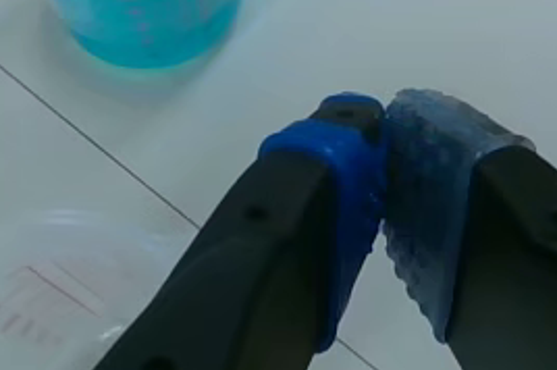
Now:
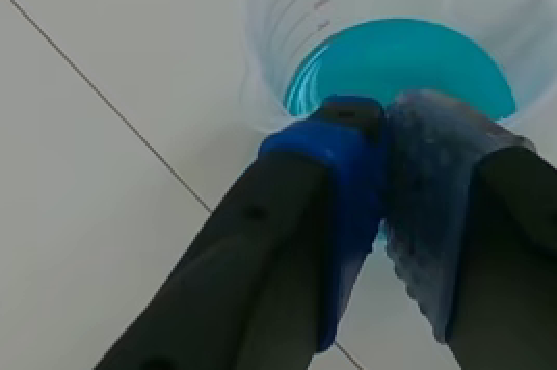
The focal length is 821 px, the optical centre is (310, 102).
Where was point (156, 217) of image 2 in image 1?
out of view
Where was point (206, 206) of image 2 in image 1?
[1, 68]
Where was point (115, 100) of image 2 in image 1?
out of view
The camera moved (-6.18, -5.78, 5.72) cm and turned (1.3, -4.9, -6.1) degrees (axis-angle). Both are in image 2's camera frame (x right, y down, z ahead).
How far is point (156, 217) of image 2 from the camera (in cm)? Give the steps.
In image 1: out of view, so can't triangulate
Depth by eye ≈ 30.1 cm
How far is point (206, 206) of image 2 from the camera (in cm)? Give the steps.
In image 1: (1, 68)
Lens distortion: small
With the camera's turn undone = (1, 68) rotated by (-1.3, 4.9, 6.1) degrees = (83, 59)
Parallax in y = 59 - 206 = -147 px
Pixels from centre = 59 - 102 = -43 px
Depth = (focal length × move down - pixels from centre × move ahead) / parallax = (821 × (-5.78) - (-43) × 5.72) / (-147) = (-4745.38 - (-245.96)) / (-147) = -4499.42 / (-147) = 30.6 cm
